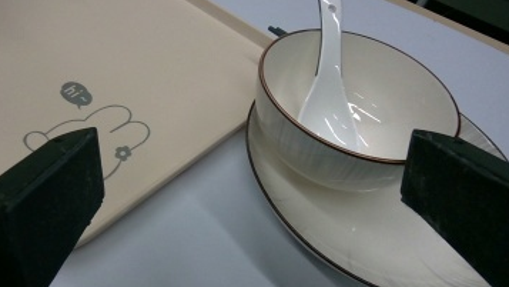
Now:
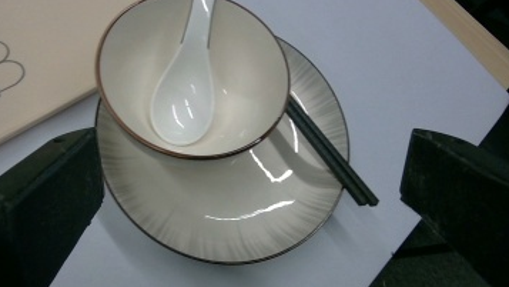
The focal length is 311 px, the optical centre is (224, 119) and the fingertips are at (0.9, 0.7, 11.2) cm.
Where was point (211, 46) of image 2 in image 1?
[344, 75]
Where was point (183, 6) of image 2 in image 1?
[308, 44]
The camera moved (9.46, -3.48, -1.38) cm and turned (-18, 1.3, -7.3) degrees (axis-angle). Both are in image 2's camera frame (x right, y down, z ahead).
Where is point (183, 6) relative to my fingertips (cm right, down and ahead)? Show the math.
Match in image 1: (308, 44)
Lens distortion: small
Corrected for the turn = (308, 44) rotated by (18, -1.3, 7.3) degrees = (328, -58)
Disparity in x = 328 - 183 = 145 px
Pixels from centre = 328 - 224 = 104 px
Depth = (focal length × move right - pixels from centre × move ahead) / disparity = (311 × 9.46 - 104 × (-1.38)) / 145 = (2942.06 - (-143.52)) / 145 = 3085.58 / 145 = 21.3 cm
Right of the camera = (x - centre x) × depth / focal length = (183 - 224) × 21.3 / 311 = -2.8 cm
Down from the camera = (y - centre y) × depth / focal length = (6 - 119) × 21.3 / 311 = -7.7 cm
From the fingertips = (right, down, depth) - fingertips = (-2.8, -7.7, 21.3) - (0.9, 0.7, 11.2) = (-3.7, -8.4, 10.1) cm
Between the fingers? no
